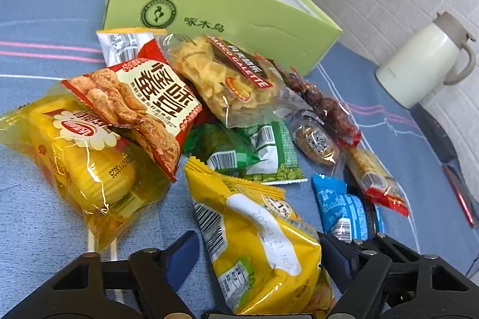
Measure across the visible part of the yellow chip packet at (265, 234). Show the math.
Physical span: about 5.2 cm
Opposite edges: (208, 253), (303, 222)
Span in the image = sqrt((303 - 208)^2 + (253 - 222)^2) = 100 px
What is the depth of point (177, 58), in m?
0.190
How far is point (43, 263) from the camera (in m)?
0.107
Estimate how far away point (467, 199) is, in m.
0.489
